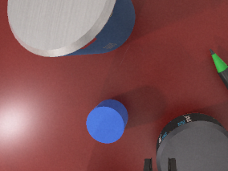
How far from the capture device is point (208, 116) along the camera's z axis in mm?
196

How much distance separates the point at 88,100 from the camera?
0.231 metres

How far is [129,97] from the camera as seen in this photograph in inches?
8.73

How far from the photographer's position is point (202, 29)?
0.195m

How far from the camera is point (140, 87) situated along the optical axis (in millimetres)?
218

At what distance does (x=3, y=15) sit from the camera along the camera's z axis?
0.237 meters
